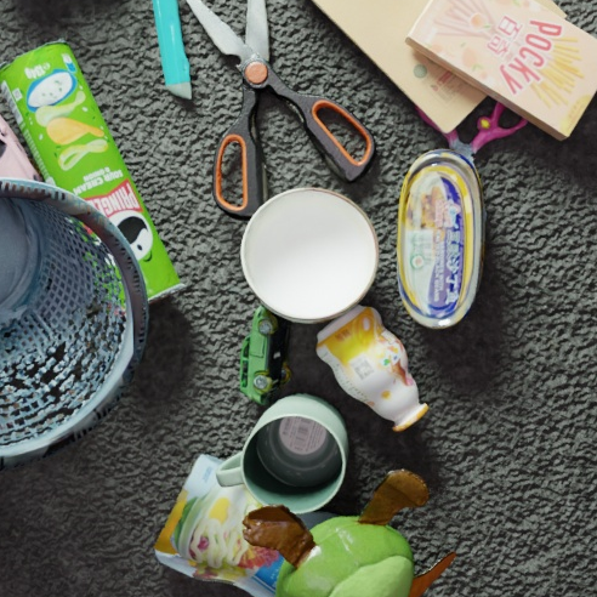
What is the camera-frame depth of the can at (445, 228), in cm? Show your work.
Opposite edges: (439, 150), (439, 329)
True size across the line of sight ~ 15.1 cm
Size in pixels = 329 - 150 = 179 px
Focal length ~ 1110 px
Depth = focal length * true size / size in pixels = 1110 * 15.1 / 179 = 93.6 cm
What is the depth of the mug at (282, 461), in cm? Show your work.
Opposite edges: (335, 408), (258, 503)
True size across the line of sight ~ 10.2 cm
Size in pixels = sqrt((335 - 258)**2 + (503 - 408)**2) = 122 px
Depth = focal length * true size / size in pixels = 1110 * 10.2 / 122 = 92.8 cm
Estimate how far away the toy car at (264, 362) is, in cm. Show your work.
Opposite edges: (265, 307), (263, 405)
True size across the line of sight ~ 8.5 cm
Size in pixels = sqrt((265 - 263)**2 + (405 - 307)**2) = 98 px
Depth = focal length * true size / size in pixels = 1110 * 8.5 / 98 = 96.3 cm
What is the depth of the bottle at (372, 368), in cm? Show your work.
Opposite edges: (337, 317), (415, 423)
True size across the line of sight ~ 11.1 cm
Size in pixels = sqrt((415 - 337)**2 + (423 - 317)**2) = 132 px
Depth = focal length * true size / size in pixels = 1110 * 11.1 / 132 = 93.3 cm
